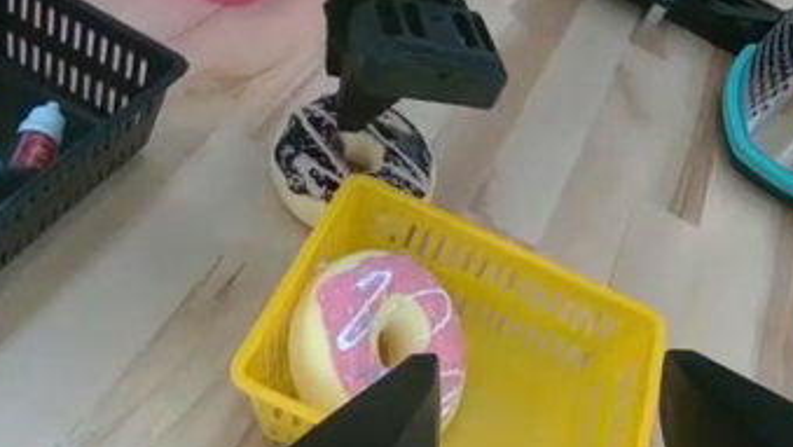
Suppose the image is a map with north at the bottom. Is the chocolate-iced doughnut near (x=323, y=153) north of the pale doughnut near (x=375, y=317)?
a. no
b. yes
a.
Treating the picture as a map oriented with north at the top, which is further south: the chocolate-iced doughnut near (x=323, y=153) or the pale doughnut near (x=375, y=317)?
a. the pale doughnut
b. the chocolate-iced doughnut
a.
